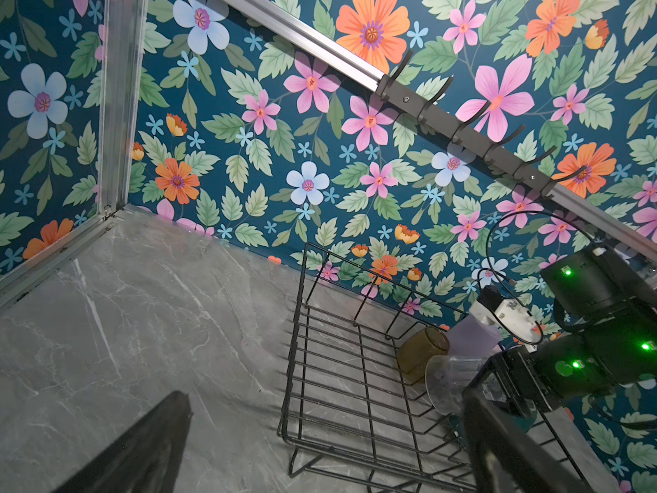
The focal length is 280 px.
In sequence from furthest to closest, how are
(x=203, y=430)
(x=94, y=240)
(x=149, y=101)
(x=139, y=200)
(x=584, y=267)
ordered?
(x=139, y=200) > (x=149, y=101) > (x=94, y=240) > (x=203, y=430) > (x=584, y=267)

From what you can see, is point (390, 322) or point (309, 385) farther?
point (390, 322)

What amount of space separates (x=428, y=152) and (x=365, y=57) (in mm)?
204

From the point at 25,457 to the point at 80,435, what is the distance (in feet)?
0.12

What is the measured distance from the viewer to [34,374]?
292 mm

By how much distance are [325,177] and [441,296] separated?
433 millimetres

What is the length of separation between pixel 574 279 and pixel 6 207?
0.71 meters

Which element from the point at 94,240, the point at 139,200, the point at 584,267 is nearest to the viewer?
the point at 584,267

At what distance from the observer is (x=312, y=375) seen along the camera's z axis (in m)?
0.45

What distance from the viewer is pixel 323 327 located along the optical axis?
54.4cm

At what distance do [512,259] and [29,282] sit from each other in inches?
36.31

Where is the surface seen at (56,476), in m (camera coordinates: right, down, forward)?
(-0.247, 0.195, 0.245)

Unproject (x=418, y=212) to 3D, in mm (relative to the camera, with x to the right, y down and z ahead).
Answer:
(201, -71, 620)

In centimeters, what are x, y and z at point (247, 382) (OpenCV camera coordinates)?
(-11.5, 18.1, 38.9)

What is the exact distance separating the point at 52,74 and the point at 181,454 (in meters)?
0.51

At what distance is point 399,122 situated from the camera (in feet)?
1.73

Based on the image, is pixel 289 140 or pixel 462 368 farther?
pixel 289 140

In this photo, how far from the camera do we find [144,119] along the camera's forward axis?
514mm

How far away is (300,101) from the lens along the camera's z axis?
0.51 m

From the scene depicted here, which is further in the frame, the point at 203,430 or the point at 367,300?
the point at 367,300

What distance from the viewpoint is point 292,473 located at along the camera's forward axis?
329 mm

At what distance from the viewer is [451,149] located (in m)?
0.55

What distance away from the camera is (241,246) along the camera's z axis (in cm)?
64.2
